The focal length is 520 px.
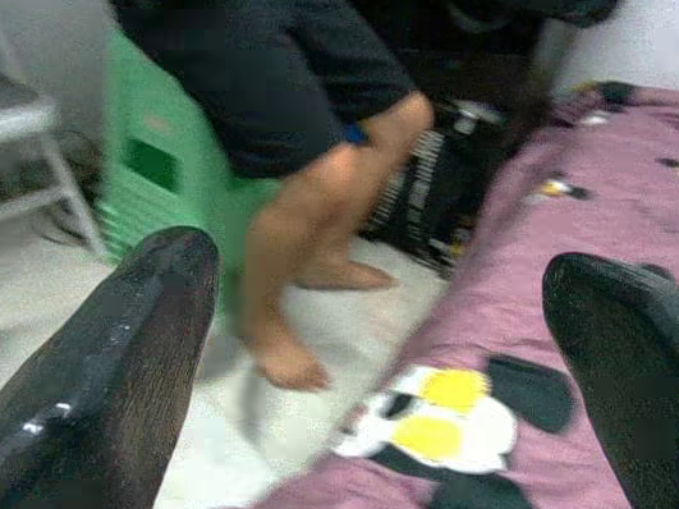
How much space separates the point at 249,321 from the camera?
1019 mm

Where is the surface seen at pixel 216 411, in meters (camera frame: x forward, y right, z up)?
(0.968, -0.223, -0.284)

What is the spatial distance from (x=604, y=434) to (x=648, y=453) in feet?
0.04

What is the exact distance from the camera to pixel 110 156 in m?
1.06

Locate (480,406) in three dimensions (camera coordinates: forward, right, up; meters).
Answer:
(0.529, 0.142, -0.152)

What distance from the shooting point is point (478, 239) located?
4.168ft

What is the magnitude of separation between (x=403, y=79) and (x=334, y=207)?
1.061 feet

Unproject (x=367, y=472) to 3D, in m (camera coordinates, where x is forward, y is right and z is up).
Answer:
(0.459, 0.025, -0.188)

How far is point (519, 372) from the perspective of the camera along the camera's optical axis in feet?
1.88

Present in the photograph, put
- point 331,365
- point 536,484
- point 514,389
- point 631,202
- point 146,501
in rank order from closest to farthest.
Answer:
point 146,501, point 536,484, point 514,389, point 631,202, point 331,365

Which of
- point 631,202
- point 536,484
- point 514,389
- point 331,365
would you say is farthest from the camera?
point 331,365

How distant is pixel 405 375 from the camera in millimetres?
598

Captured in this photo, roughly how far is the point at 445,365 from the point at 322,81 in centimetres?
57.3

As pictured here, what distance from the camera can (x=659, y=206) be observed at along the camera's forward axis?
0.91 metres

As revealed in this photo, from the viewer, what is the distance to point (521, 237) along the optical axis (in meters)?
0.80

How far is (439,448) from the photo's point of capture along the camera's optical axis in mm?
477

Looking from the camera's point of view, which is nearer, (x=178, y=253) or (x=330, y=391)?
(x=178, y=253)

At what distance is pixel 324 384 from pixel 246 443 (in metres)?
0.18

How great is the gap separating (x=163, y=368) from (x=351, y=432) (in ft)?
1.64

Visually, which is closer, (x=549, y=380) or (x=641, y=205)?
(x=549, y=380)

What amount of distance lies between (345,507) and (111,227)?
916 mm

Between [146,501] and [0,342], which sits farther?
[0,342]

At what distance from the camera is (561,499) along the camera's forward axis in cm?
45.9
